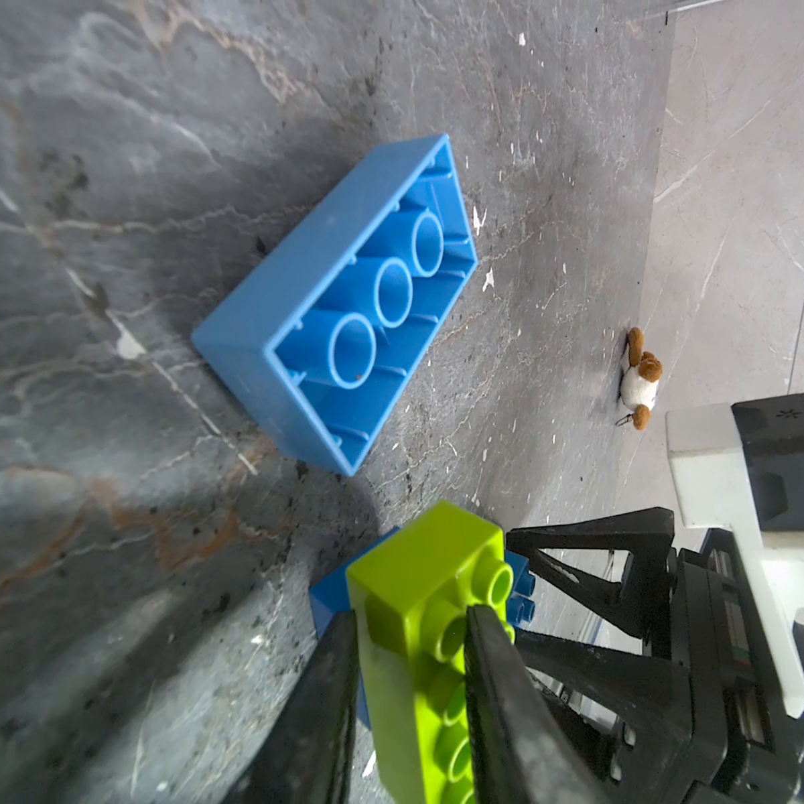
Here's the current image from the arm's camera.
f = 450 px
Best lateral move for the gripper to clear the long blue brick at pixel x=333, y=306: right.
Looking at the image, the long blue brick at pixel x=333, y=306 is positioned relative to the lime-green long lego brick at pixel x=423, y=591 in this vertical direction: up.
